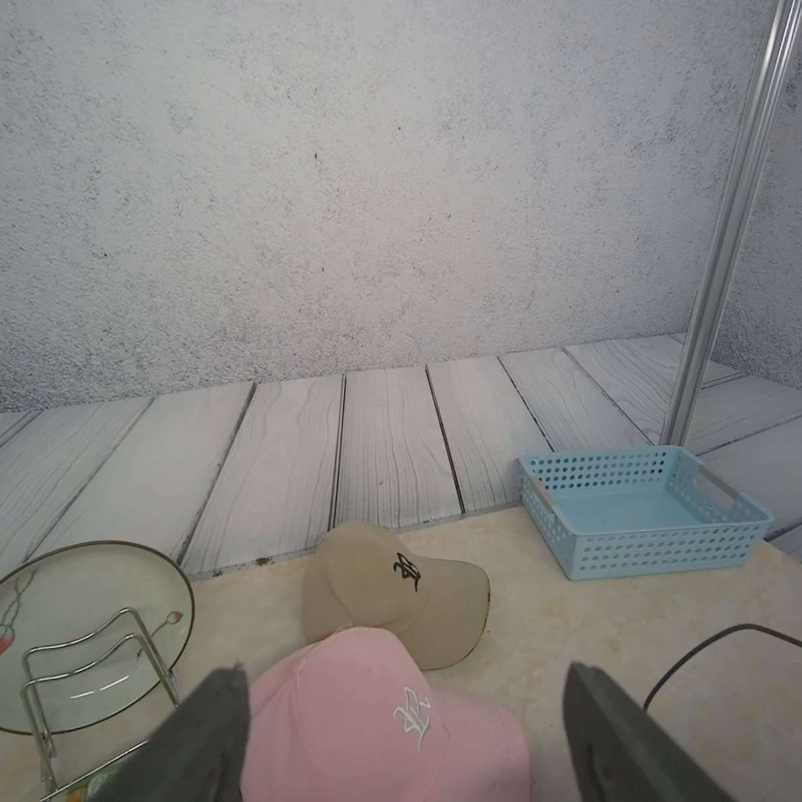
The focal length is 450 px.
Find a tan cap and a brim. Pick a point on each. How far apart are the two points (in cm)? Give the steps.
Tan cap: pixel (370, 583), depth ≈ 50.5 cm
Brim: pixel (446, 630), depth ≈ 51.0 cm
Offset in the image plane ≈ 9.9 cm
Depth offset = 51.0 - 50.5 = 0.5 cm
Straight-line distance = √(offset in the image plane² + depth offset²) = √(9.9² + 0.5²) = 9.9 cm
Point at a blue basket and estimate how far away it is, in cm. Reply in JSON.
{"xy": [633, 510], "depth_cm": 73.3}
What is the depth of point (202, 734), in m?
0.072
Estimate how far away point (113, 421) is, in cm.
53.5
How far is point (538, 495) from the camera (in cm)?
65.4
